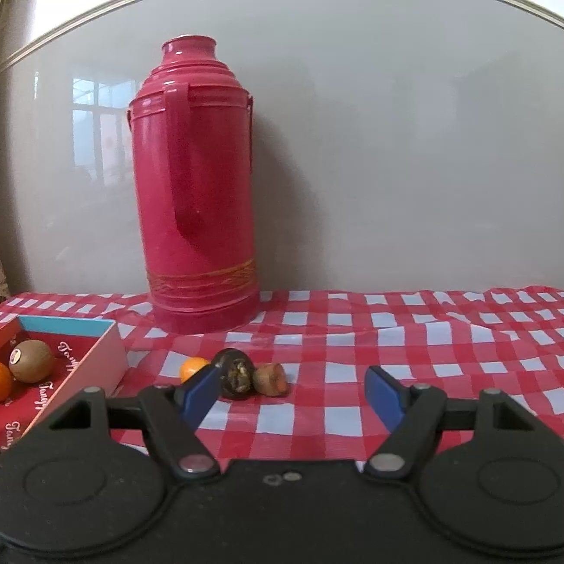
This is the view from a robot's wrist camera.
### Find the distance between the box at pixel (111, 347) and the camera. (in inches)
about 10.9in

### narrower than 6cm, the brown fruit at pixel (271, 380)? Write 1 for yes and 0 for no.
1

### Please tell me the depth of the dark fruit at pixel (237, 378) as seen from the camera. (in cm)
about 26.6cm

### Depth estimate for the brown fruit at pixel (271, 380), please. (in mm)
about 269mm

